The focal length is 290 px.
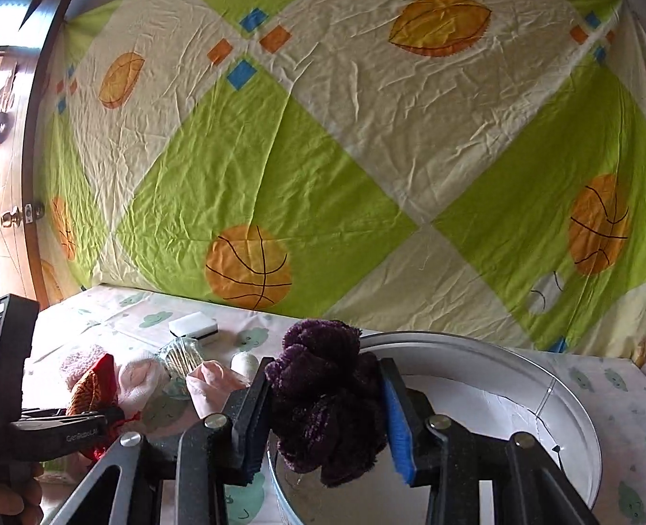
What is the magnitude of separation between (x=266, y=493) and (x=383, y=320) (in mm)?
311

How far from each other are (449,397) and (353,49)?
0.439 meters

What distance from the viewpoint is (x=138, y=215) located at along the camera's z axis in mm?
449

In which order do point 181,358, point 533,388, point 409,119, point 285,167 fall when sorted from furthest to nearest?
point 285,167, point 409,119, point 181,358, point 533,388

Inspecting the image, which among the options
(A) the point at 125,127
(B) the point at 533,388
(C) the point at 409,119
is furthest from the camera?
(A) the point at 125,127

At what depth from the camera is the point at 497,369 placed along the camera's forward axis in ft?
0.874

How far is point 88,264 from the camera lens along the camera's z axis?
53.2cm

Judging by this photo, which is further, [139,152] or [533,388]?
[139,152]

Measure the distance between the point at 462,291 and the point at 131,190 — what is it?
579 mm

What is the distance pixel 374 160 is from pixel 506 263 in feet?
0.771

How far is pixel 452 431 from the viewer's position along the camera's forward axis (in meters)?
0.061

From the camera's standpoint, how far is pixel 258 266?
0.426 m

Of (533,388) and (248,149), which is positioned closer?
(533,388)

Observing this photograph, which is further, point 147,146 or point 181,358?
point 147,146

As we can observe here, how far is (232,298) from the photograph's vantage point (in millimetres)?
469

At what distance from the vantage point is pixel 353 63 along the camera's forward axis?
1.033 feet

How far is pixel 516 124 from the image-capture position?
0.287m

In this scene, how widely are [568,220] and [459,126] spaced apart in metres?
0.211

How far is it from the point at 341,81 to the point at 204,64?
221 mm

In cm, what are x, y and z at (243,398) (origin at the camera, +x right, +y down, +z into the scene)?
(-2.5, 4.2, 8.2)

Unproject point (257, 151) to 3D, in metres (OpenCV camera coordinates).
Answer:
(-0.089, -0.152, 0.373)

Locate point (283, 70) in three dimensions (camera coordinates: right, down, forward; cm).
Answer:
(-5.3, -26.3, 33.5)

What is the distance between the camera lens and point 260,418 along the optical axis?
0.253ft
